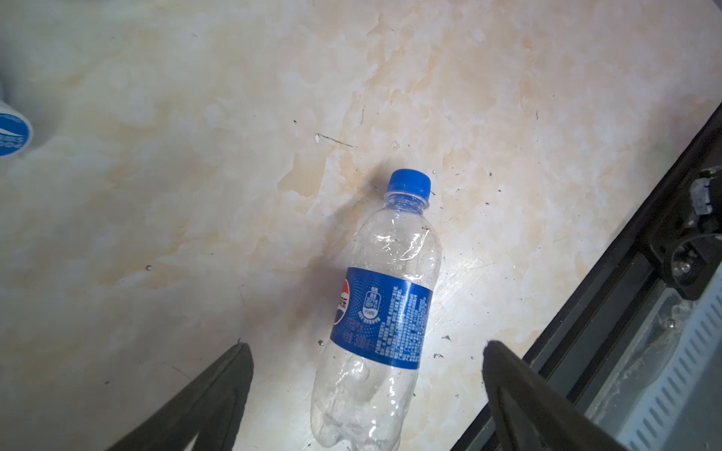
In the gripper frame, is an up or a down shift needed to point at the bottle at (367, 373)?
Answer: down
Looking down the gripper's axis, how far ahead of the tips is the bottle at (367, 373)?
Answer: 0.020 m
